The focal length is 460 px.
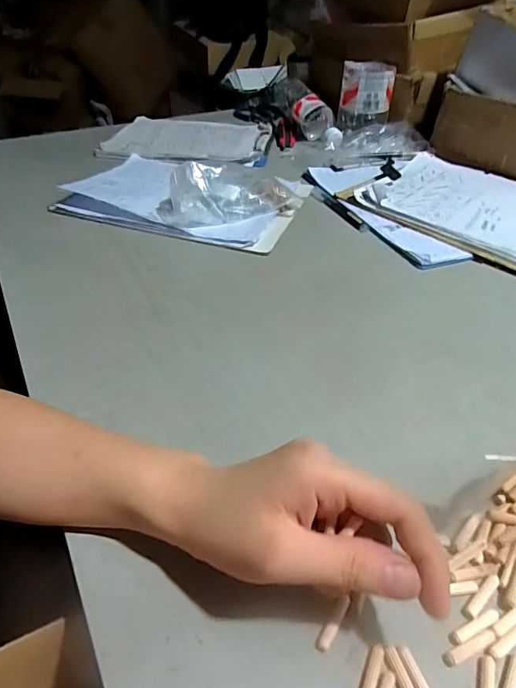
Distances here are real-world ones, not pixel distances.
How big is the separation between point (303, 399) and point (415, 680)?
0.623 ft

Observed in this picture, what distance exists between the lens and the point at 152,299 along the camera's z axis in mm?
479

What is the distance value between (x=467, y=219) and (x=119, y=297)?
44.8 centimetres

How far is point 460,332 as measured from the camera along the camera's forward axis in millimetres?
436

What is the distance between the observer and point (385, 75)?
0.71m

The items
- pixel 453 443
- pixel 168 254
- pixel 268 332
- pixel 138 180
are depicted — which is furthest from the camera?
pixel 138 180

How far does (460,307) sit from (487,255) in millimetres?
117

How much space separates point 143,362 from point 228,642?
0.749 ft

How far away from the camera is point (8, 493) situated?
0.28 m

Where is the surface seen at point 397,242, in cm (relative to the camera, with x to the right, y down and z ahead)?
(17.0, -12.6, 56.6)

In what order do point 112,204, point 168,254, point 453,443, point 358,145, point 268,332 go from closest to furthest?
point 453,443
point 268,332
point 168,254
point 112,204
point 358,145

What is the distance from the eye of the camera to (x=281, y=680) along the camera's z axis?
0.24 meters

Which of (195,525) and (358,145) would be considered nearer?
(195,525)

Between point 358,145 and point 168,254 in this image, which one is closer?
point 168,254

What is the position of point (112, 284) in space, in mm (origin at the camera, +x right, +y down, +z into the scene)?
(-161, -66, 497)

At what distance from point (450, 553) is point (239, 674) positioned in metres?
0.14

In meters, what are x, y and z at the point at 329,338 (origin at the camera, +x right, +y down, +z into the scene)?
(0.065, -0.006, 0.428)

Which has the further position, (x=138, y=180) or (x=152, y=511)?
(x=138, y=180)

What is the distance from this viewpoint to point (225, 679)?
241 millimetres

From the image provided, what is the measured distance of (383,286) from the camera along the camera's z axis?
1.546 feet

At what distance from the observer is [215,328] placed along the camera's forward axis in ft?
1.47

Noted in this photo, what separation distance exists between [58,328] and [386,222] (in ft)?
1.38

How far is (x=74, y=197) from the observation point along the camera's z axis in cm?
63.1
